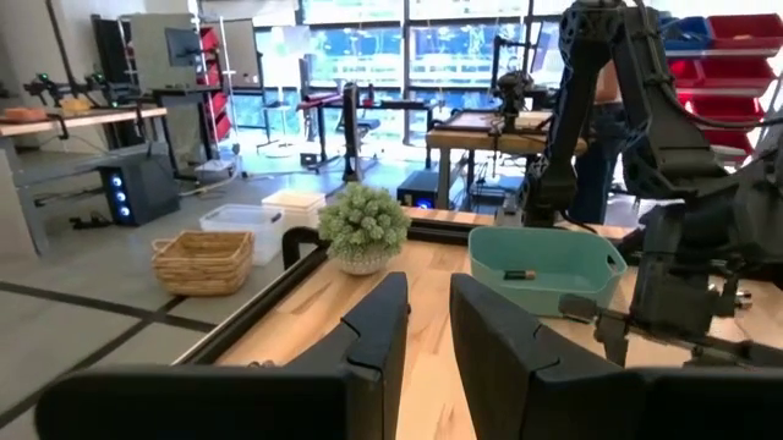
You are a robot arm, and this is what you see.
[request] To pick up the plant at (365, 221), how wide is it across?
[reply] about 0.142 m
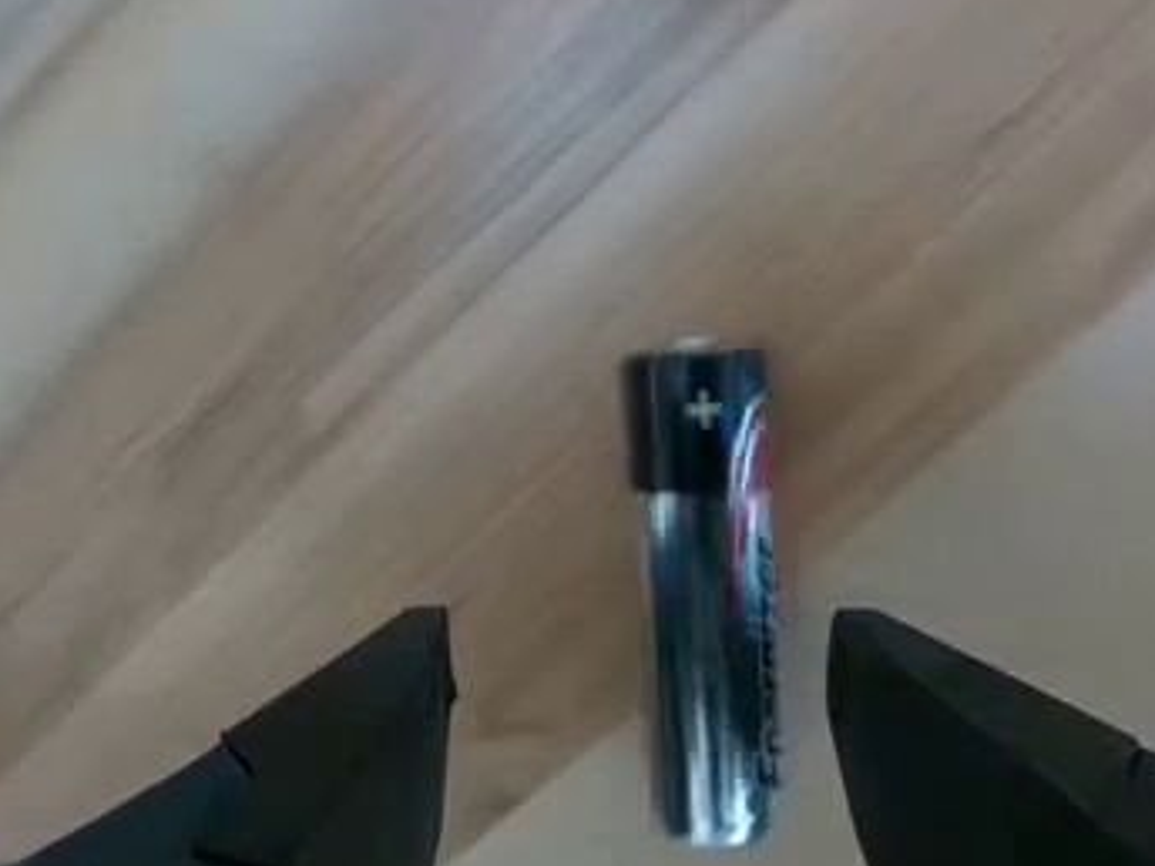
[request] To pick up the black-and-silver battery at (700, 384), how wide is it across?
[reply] about 0.012 m
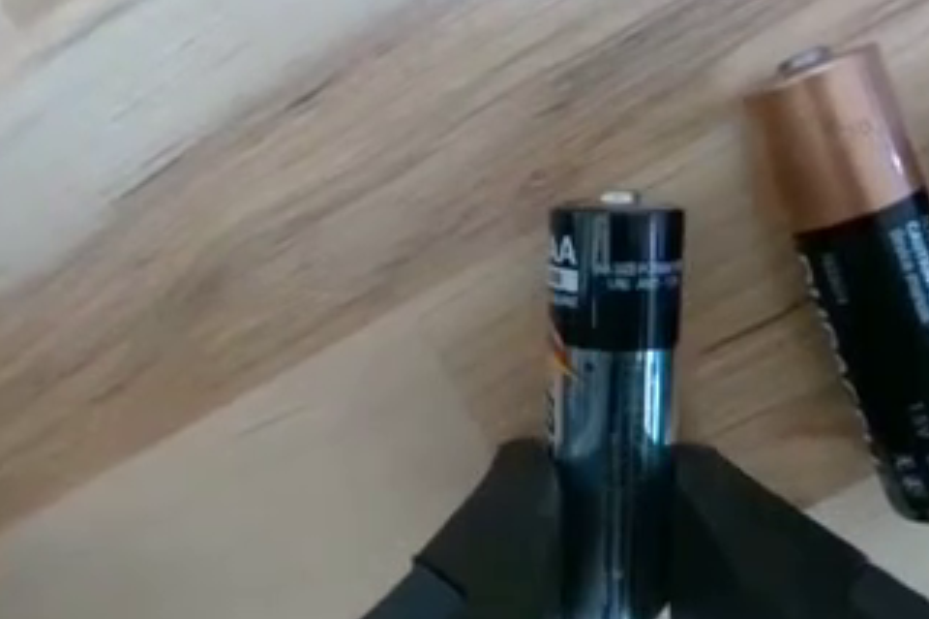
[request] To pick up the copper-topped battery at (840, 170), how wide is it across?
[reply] about 0.013 m
